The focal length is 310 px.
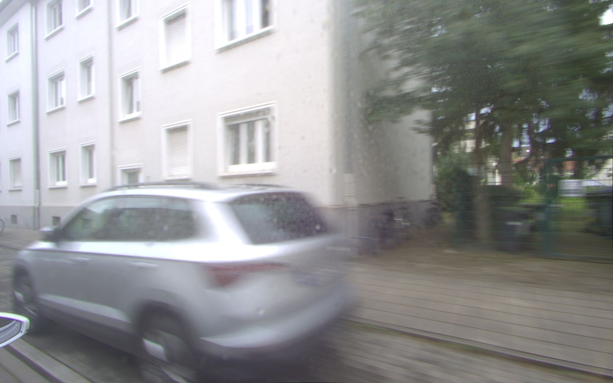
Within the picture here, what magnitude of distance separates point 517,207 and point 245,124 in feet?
22.8

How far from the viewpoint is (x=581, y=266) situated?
18.7ft

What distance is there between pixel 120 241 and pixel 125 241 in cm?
6

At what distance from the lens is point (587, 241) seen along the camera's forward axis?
27.7 ft

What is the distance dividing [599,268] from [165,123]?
1056cm

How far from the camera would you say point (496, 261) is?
603 centimetres

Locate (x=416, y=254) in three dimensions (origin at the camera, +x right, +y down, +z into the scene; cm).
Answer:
(245, 124, 703)

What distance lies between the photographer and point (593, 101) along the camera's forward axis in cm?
444

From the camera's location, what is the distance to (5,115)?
16.2 metres

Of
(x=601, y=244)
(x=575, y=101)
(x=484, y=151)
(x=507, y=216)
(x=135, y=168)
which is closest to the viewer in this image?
(x=575, y=101)

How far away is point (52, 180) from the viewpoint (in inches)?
540

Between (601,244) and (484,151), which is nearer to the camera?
(484,151)

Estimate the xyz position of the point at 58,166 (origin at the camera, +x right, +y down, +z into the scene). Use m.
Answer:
(-10.94, -1.30, 13.82)

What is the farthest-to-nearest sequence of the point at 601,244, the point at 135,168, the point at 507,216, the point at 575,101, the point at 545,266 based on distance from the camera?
the point at 135,168
the point at 601,244
the point at 507,216
the point at 545,266
the point at 575,101

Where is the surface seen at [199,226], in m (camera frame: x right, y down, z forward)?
(-0.74, 0.19, 2.17)

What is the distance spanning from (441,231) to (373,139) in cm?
518

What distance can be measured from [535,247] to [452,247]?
1.98 metres

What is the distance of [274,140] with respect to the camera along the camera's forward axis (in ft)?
23.4

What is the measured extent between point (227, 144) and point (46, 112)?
37.2ft

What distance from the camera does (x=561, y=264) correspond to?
19.1ft

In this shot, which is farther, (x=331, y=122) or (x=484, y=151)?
(x=484, y=151)

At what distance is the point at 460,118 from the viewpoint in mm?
8946
